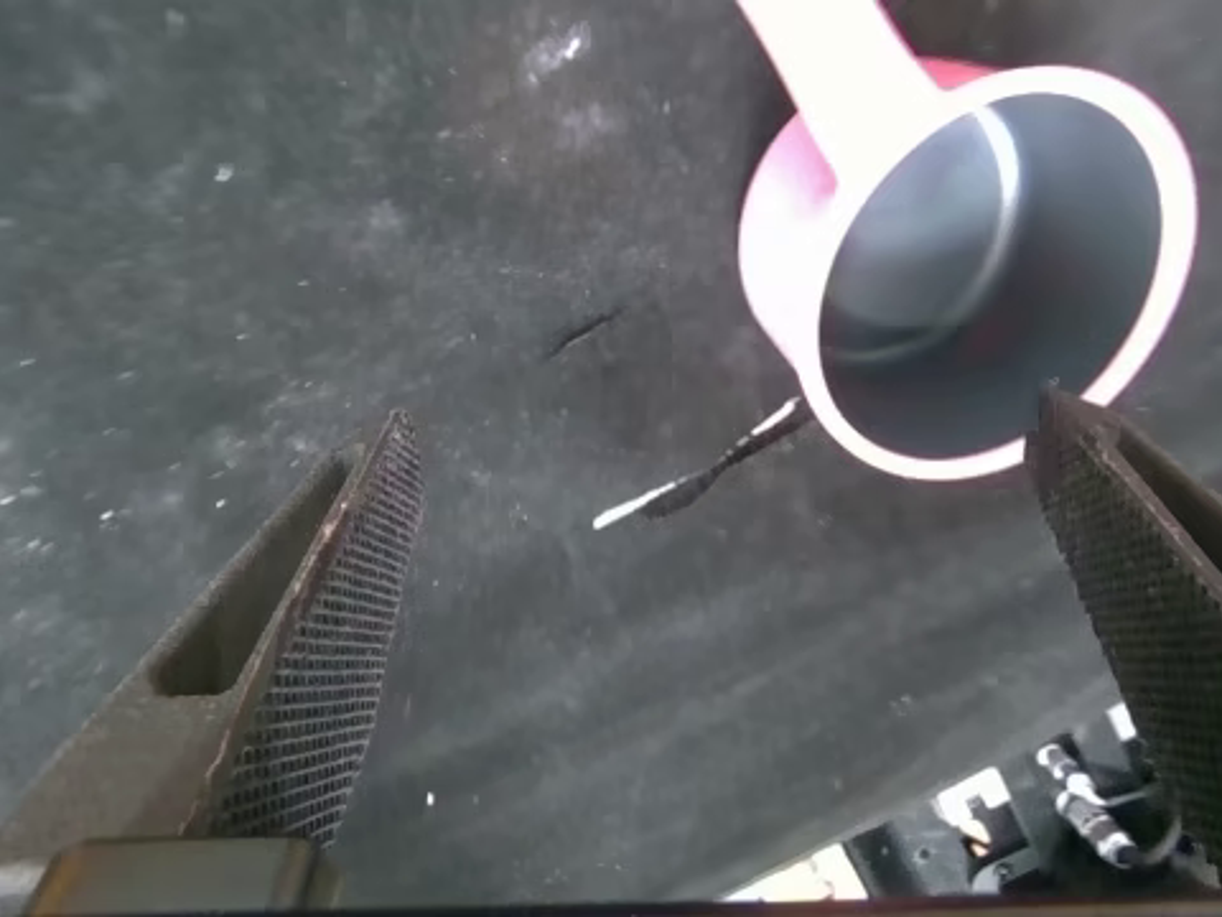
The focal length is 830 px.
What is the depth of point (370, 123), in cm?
17.1
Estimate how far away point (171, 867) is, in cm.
5.9
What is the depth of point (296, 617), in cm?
8.3
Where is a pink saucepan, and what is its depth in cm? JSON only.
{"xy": [968, 220], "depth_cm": 21.5}
